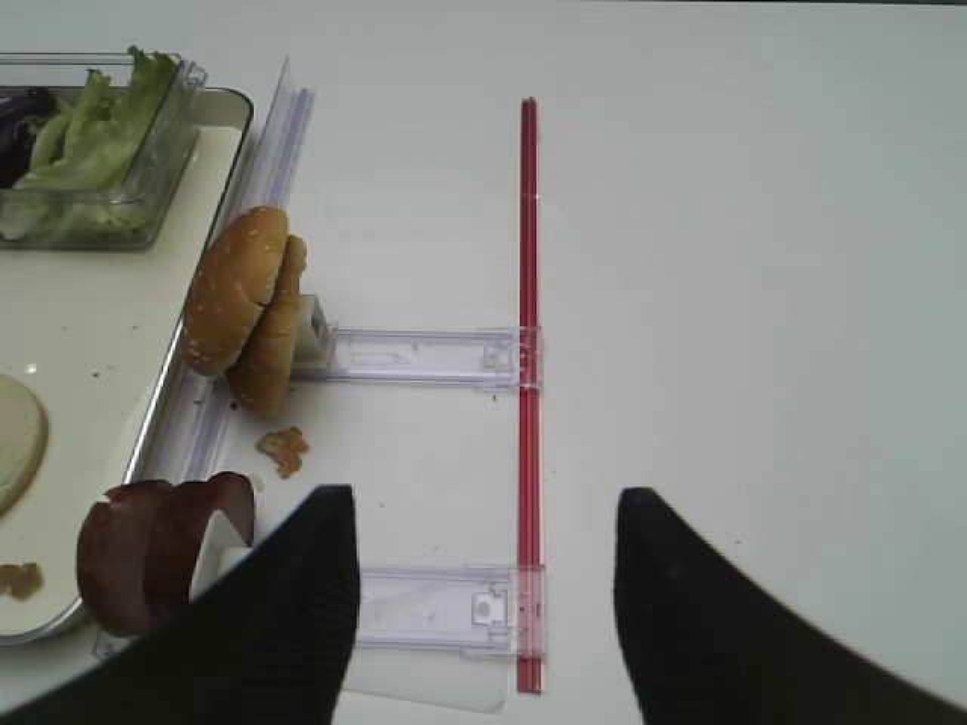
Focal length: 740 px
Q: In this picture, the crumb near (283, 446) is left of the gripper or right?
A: left
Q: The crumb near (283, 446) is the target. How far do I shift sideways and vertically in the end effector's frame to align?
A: 101 mm left, then 112 mm down
